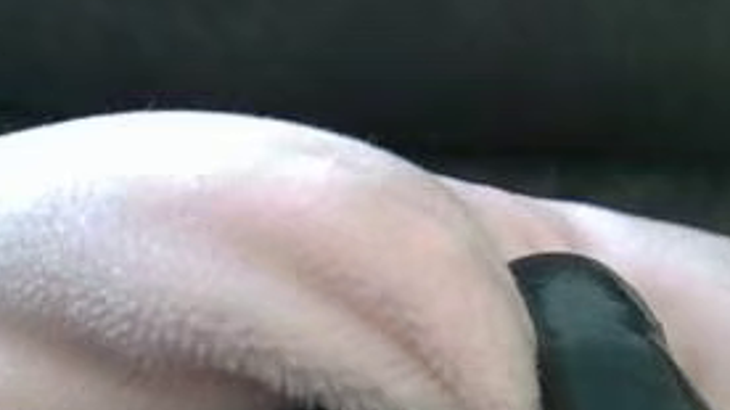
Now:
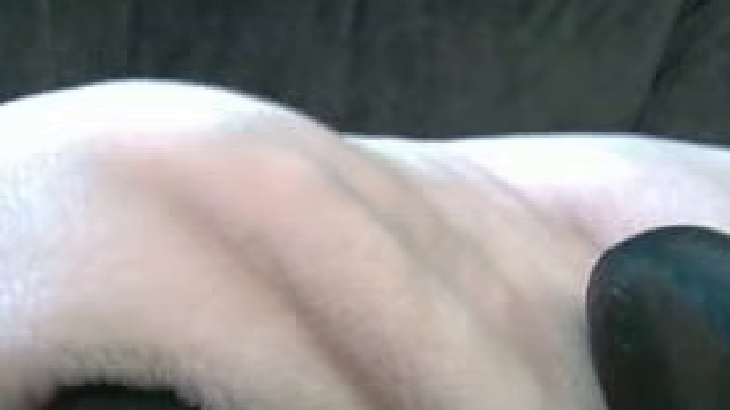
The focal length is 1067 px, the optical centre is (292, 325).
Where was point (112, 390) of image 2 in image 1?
moved
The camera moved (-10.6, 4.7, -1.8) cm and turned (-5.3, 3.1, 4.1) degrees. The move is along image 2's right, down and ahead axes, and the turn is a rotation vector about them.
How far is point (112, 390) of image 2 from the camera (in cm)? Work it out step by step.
Match in image 1: it moved, so can't triangulate
Depth ≈ 6.8 cm
